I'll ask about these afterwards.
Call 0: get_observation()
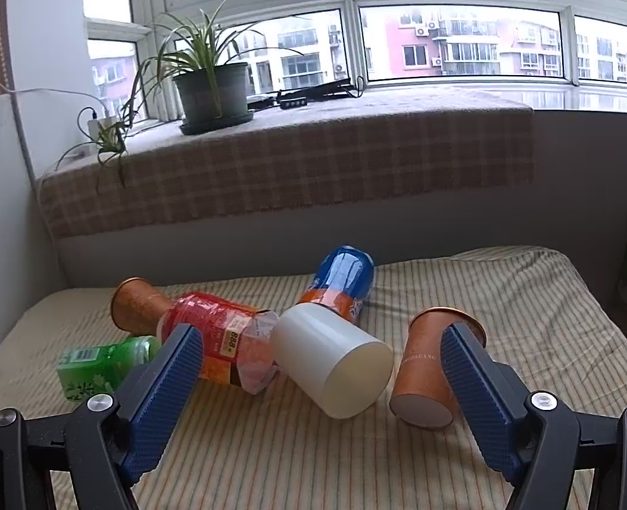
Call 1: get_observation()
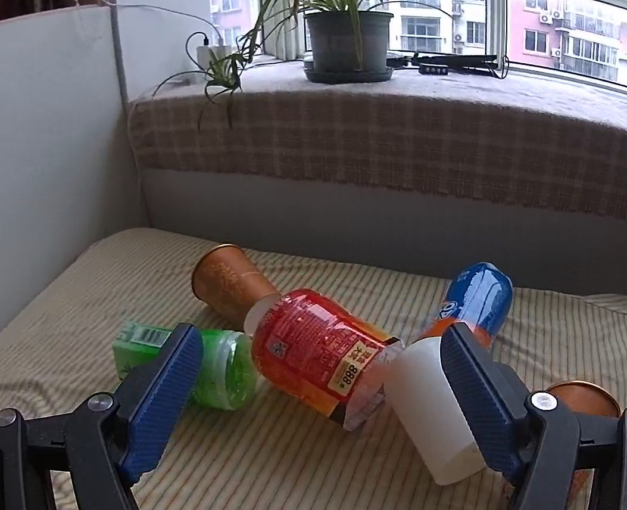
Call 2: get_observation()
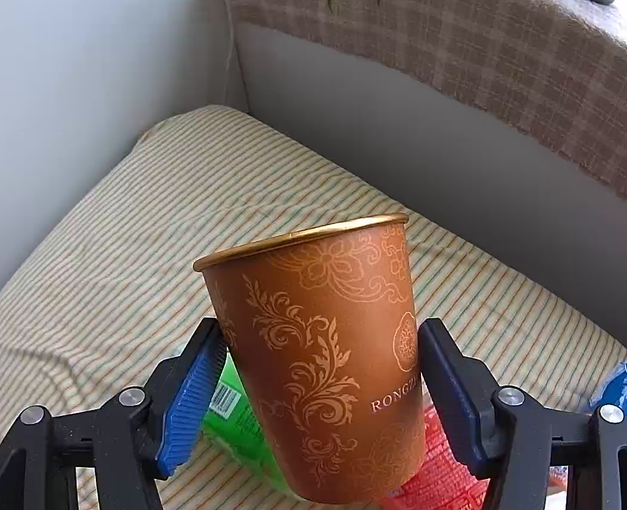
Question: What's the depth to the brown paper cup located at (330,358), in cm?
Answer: Approximately 8.8 cm

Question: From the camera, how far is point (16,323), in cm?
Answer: Approximately 27.5 cm

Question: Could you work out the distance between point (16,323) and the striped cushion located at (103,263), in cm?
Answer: Approximately 12.3 cm

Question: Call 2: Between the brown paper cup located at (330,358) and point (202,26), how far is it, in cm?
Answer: Approximately 48.8 cm

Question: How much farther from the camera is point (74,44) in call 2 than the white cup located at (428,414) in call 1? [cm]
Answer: 8.1 cm

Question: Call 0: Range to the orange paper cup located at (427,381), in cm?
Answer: Approximately 24.3 cm

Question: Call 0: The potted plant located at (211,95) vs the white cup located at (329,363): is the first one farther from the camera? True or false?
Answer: True

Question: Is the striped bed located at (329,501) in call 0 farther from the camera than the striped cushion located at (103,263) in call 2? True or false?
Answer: False

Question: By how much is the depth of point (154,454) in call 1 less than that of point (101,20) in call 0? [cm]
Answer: 66.7 cm

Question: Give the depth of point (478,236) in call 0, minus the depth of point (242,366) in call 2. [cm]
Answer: 47.3 cm

